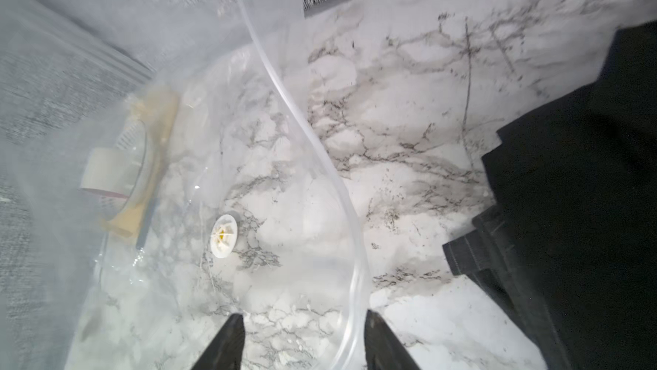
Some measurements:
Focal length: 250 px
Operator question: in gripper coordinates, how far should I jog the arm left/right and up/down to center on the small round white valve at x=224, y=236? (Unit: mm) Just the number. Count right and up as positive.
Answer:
(-115, -126)
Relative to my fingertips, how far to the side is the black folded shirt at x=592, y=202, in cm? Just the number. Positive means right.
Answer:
14.3
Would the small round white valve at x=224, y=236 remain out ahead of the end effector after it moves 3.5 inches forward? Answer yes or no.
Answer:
yes
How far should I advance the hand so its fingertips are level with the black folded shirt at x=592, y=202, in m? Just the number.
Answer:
0.046
